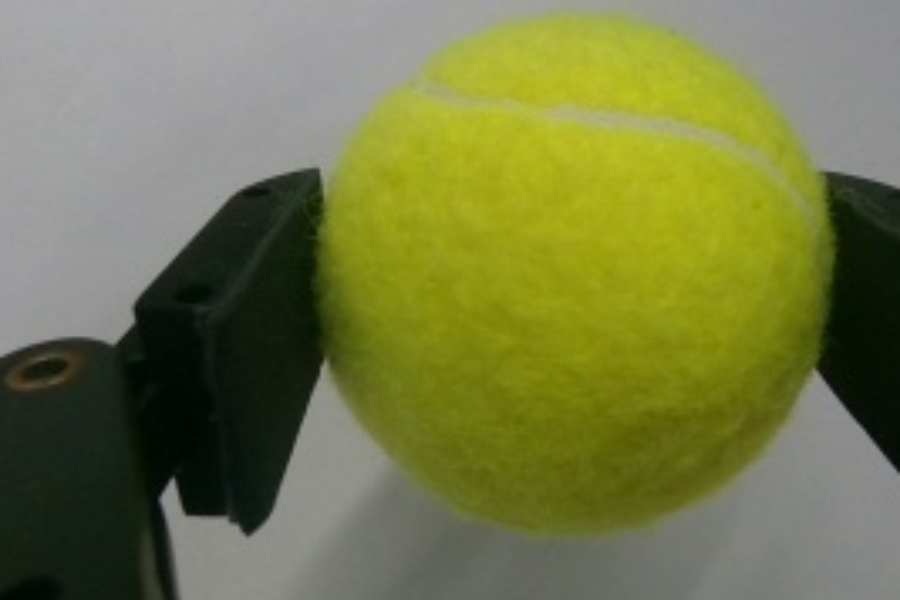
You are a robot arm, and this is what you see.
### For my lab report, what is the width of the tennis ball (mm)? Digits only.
67

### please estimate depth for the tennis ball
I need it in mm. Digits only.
81

